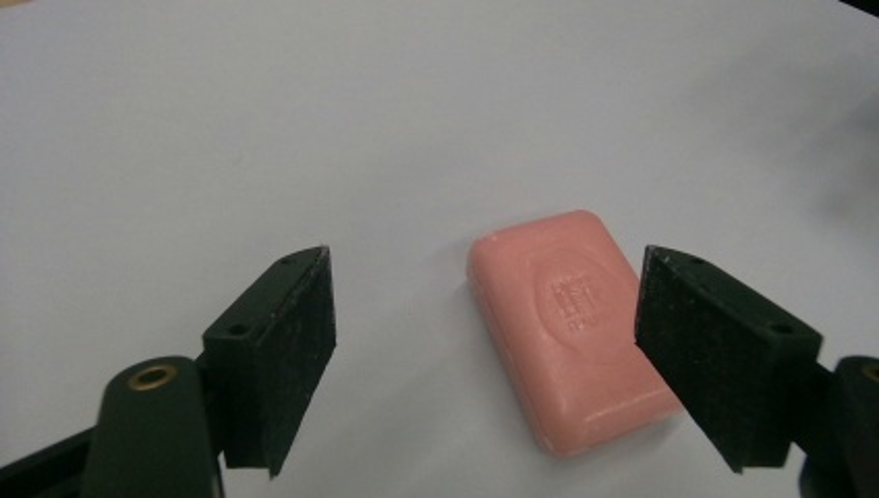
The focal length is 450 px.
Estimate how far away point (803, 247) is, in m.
0.20
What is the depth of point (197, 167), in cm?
21.0
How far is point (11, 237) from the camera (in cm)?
18.4
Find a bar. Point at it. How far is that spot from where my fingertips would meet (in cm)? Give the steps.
Where the fingertips would meet: at (478, 279), depth ≈ 11.4 cm
Bar: at (573, 326), depth ≈ 14.4 cm
Forward = object depth - fingertip depth = 14.4 - 11.4 = 3.0 cm
Right of the fingertips ≈ 3.3 cm
Down from the fingertips ≈ 1.7 cm
Total distance = sqrt(forward^2 + right^2 + down^2) = sqrt(3.0^2 + 3.3^2 + 1.7^2) = 4.8 cm
